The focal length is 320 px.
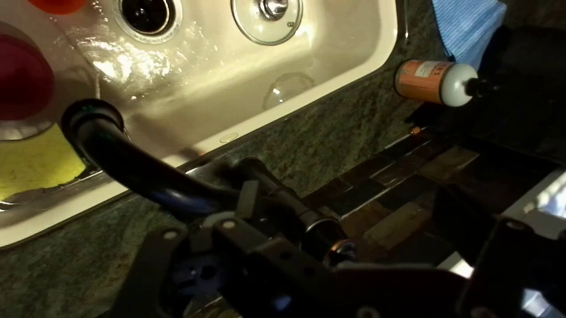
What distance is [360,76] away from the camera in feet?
1.862

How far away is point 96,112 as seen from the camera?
0.191 metres

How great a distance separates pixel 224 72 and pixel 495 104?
47.7cm

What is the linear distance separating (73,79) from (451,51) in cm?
67.4

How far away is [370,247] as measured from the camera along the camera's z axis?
0.427 meters

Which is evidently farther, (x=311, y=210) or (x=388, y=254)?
(x=388, y=254)

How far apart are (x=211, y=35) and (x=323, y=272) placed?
2.039 ft

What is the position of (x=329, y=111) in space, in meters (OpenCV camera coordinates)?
(0.072, -0.080, 0.535)

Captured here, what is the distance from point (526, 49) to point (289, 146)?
1.548ft

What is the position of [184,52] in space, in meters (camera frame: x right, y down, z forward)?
(-0.190, -0.203, 0.610)

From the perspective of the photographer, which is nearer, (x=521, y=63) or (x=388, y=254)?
(x=388, y=254)

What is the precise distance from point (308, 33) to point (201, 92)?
0.881 feet

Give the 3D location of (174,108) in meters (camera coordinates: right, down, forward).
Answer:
(-0.211, -0.099, 0.620)

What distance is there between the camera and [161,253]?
9.8cm

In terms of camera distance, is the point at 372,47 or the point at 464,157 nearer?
the point at 464,157

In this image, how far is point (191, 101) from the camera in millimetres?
627

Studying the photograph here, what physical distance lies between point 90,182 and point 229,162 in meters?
0.192

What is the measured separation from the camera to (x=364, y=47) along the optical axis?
608 millimetres

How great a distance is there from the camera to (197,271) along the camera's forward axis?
0.113m

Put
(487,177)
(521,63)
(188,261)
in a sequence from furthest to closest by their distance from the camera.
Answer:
(521,63), (487,177), (188,261)

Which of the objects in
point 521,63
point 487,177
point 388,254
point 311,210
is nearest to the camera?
point 311,210

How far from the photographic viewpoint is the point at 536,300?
0.422 metres

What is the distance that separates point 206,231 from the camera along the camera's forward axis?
0.117 metres
